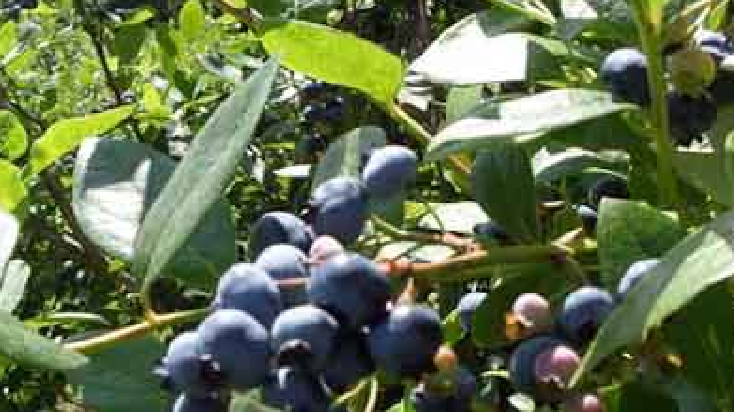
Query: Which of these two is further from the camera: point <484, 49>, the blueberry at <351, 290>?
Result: point <484, 49>
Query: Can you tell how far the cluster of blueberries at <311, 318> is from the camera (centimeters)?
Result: 35.7
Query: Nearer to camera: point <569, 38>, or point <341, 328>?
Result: point <341, 328>
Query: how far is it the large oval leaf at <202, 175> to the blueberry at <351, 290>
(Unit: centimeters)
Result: 3.6
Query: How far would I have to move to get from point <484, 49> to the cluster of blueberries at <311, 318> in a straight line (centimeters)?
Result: 12.0
